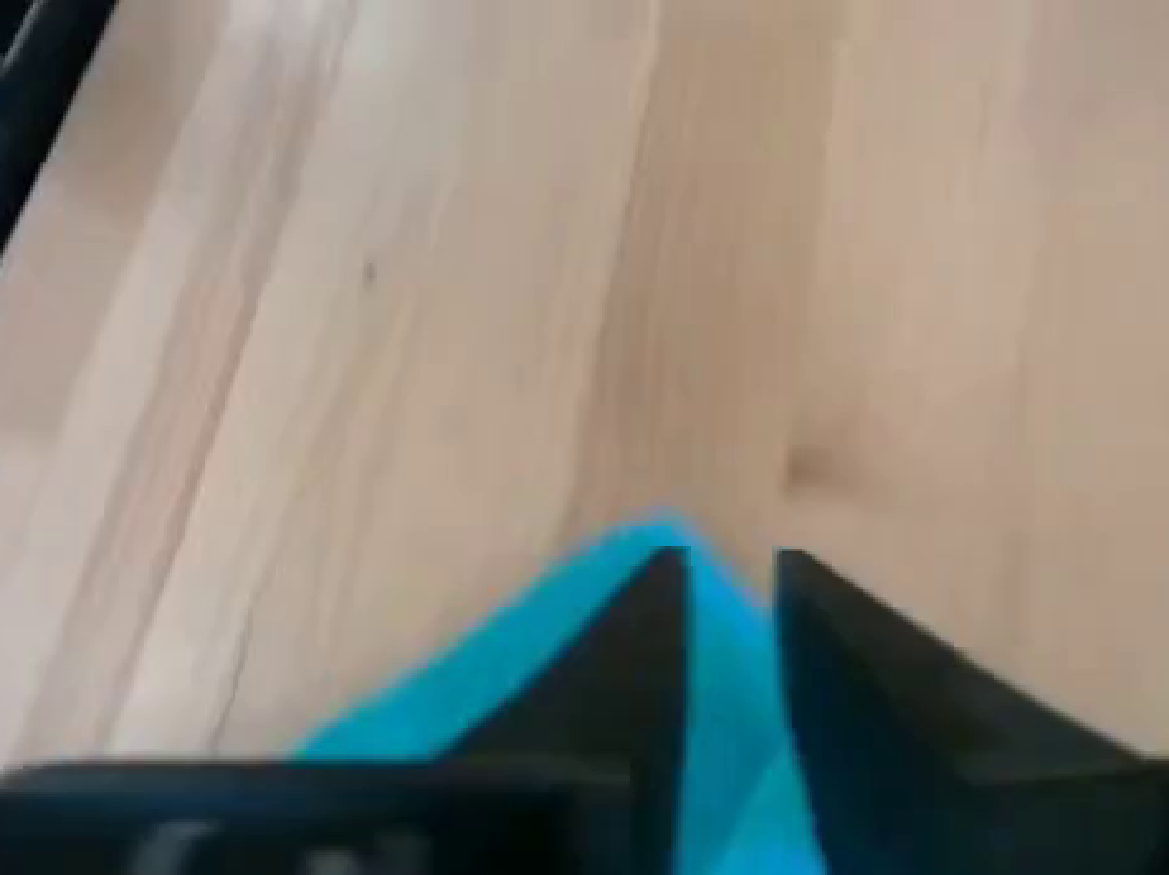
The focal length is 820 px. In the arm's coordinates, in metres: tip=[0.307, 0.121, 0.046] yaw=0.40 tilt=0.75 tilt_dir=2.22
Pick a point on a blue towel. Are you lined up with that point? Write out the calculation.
Blue towel: at (747, 861)
Where the gripper would land if it went straight down: (793, 650)
Offset right in the image ≈ -0.008 m
Offset up in the image ≈ -0.038 m
Image right, in the arm's axes = (cos(yaw), sin(yaw)) = (cos(0.40), sin(0.40)) = (0.921, 0.389)
Image up, in the arm's axes = (-sin(yaw), cos(yaw)) = (-0.389, 0.921)
Move = offset right × image right + offset up × image up = -0.008 × (0.921, 0.389) + (-0.038) × (-0.389, 0.921) = (0.007, -0.038) m
New position = tip + move = (0.307, 0.121) + (0.007, -0.038) = (0.314, 0.083) m
Length of the move = √(0.007² + (-0.038)²) = 0.039 m
Lined up (within 0.02 m)? 0.039 ≥ 0.02, so no
